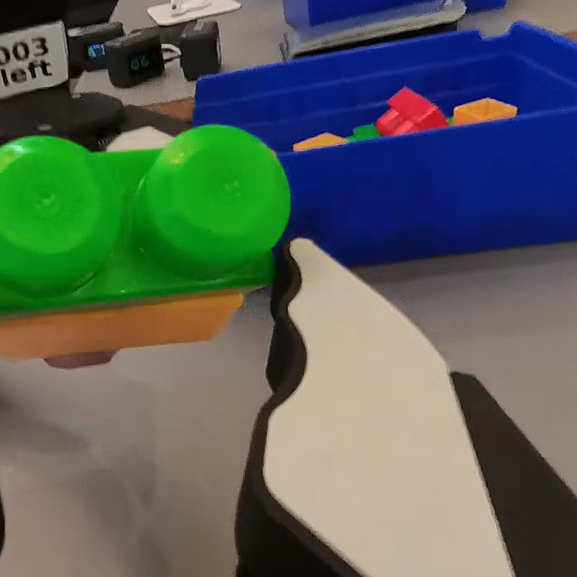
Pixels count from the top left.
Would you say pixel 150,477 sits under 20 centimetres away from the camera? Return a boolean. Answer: false
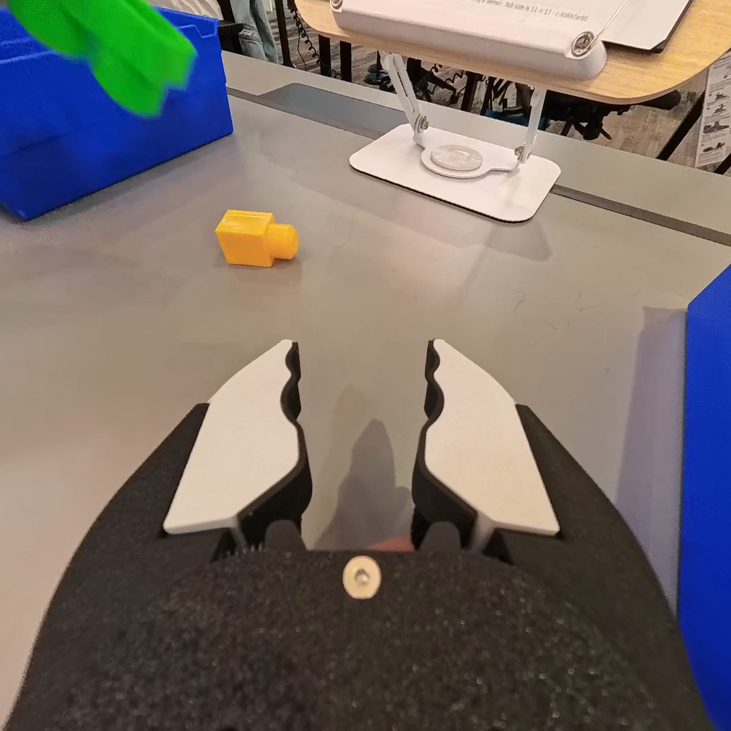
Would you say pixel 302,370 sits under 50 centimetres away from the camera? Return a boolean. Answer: true
